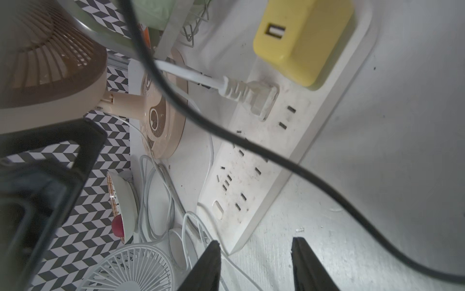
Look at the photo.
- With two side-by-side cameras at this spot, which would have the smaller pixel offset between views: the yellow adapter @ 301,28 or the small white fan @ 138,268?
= the small white fan
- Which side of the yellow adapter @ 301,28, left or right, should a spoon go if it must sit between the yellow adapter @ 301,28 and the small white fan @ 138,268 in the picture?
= left
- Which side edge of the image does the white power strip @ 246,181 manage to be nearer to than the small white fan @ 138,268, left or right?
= right
